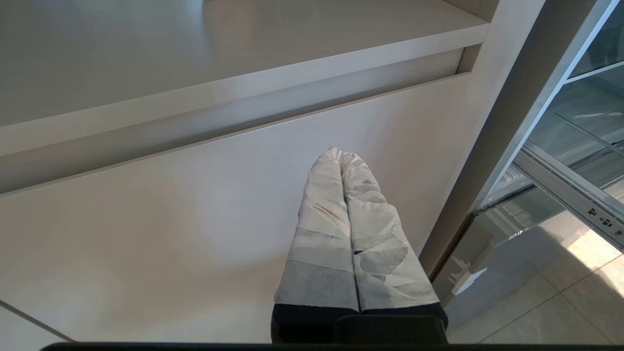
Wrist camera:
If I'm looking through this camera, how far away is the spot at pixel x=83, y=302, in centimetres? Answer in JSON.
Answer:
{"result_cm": 32.0}
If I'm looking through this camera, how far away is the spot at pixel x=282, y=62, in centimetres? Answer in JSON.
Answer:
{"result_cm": 23.6}
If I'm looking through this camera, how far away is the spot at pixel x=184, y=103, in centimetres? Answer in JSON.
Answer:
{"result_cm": 22.1}
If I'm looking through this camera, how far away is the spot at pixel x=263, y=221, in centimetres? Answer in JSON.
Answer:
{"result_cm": 35.5}
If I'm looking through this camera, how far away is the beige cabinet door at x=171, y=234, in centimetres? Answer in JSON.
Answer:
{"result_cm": 30.6}
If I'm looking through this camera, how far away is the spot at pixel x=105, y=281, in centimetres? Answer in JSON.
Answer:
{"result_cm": 31.2}
